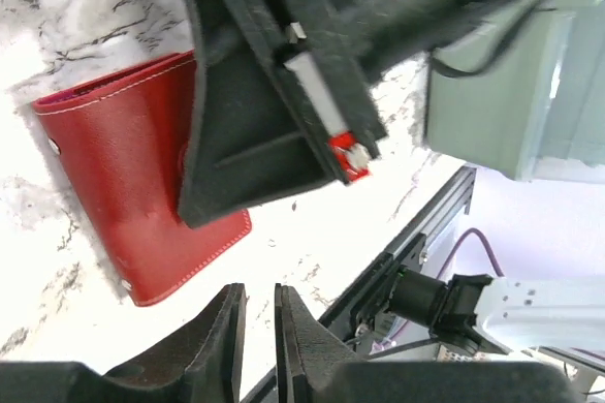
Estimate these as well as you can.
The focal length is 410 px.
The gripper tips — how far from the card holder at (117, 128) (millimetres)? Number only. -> 84
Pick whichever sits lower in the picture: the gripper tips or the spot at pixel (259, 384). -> the spot at pixel (259, 384)
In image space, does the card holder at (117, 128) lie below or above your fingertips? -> above
